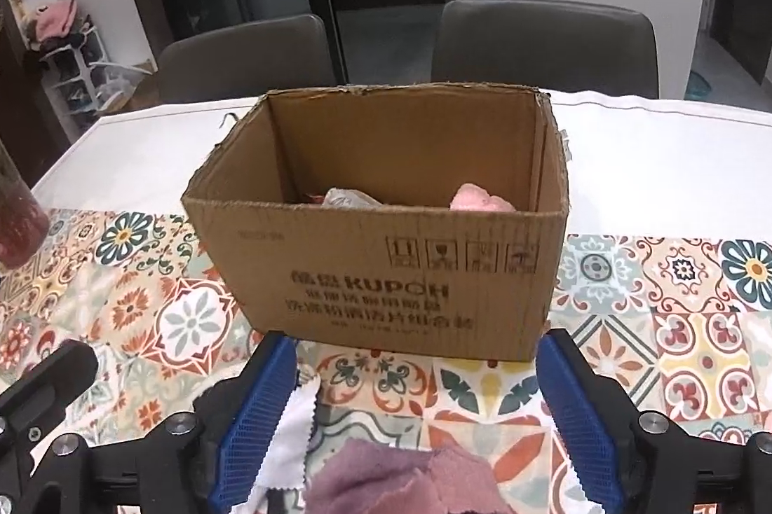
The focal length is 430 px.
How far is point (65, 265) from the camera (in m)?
0.437
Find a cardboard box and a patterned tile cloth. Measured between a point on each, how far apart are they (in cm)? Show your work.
Cardboard box: pixel (414, 276), depth ≈ 24.9 cm
Patterned tile cloth: pixel (733, 367), depth ≈ 27.0 cm
Offset across the image ≈ 27.7 cm
Depth offset = 27.0 − 24.9 = 2.1 cm
Total distance = √(offset across the image² + depth offset²) = √(27.7² + 2.1²) = 27.8 cm
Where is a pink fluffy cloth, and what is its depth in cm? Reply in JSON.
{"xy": [469, 197], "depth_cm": 34.9}
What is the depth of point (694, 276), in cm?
34.1
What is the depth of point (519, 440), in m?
0.266
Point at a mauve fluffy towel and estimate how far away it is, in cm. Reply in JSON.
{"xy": [422, 512], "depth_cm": 20.9}
